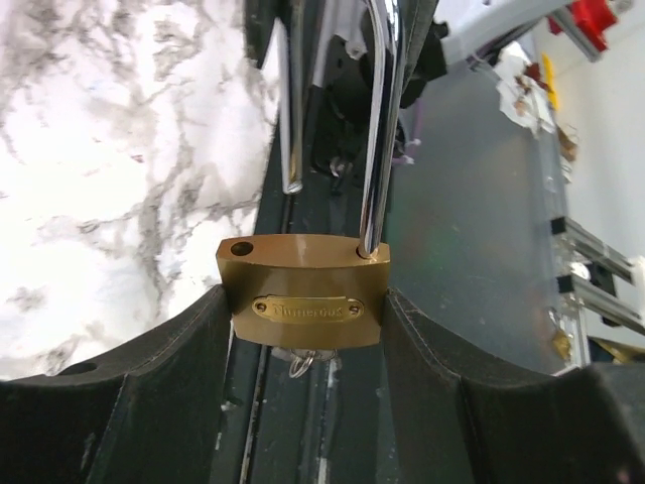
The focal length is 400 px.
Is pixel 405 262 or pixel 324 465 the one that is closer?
pixel 324 465

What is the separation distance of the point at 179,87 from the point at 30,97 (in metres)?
0.115

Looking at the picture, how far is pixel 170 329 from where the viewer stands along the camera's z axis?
0.330ft

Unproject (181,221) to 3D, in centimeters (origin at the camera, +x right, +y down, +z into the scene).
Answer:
(-11.7, -2.1, 32.2)

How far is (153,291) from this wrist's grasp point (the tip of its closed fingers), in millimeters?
191

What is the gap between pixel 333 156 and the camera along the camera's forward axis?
1.422ft

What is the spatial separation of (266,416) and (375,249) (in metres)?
0.244

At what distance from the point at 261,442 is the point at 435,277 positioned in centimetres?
28.0

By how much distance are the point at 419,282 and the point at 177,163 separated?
293 millimetres

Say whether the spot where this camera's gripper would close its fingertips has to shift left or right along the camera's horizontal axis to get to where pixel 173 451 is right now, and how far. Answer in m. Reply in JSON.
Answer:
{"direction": "left", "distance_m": 0.027}

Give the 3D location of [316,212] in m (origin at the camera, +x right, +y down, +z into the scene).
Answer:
(-0.009, -0.036, 0.407)

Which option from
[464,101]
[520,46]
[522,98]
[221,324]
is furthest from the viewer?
[520,46]

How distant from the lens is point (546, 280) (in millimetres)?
646

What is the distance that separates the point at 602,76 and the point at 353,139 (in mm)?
2756

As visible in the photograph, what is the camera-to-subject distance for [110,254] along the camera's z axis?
285 mm

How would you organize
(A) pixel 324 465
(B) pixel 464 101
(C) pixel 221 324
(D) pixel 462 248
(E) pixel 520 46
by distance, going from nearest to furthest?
(C) pixel 221 324 < (A) pixel 324 465 < (D) pixel 462 248 < (B) pixel 464 101 < (E) pixel 520 46

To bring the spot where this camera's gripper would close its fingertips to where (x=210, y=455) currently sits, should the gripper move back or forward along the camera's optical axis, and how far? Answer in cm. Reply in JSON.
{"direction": "back", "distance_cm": 3.6}

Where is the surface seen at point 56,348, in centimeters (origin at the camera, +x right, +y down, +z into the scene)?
(-17.3, 6.5, 25.2)

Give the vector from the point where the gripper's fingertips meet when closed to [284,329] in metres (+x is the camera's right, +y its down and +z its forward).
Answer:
(-0.008, 0.010, -0.010)

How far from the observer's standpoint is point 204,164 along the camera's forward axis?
1.140ft

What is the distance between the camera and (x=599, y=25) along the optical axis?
107.9 centimetres

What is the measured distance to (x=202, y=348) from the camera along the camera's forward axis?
104 millimetres

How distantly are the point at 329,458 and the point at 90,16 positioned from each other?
0.423m

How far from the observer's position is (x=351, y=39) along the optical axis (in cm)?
51.6

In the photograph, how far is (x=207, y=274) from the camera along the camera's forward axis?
0.323 metres

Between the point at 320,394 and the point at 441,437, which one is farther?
the point at 320,394

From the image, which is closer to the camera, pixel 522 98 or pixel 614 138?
pixel 522 98
